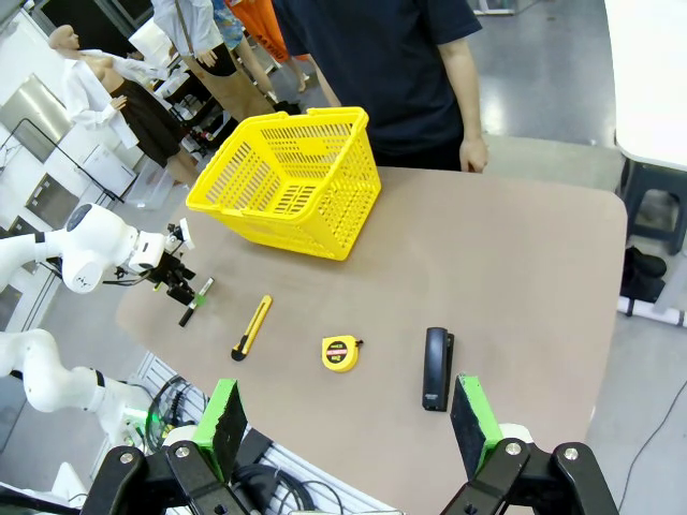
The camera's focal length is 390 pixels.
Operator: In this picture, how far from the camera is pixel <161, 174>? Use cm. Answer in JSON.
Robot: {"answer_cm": 313.6}
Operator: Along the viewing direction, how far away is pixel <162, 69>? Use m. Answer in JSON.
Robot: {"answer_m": 2.011}
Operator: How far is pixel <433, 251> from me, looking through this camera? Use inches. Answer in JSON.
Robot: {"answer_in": 26.3}
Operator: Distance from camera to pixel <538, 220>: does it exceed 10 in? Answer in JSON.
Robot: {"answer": true}
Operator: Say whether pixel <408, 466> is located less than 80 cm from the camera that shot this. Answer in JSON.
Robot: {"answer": true}
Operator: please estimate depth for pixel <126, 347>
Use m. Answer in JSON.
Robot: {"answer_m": 2.260}
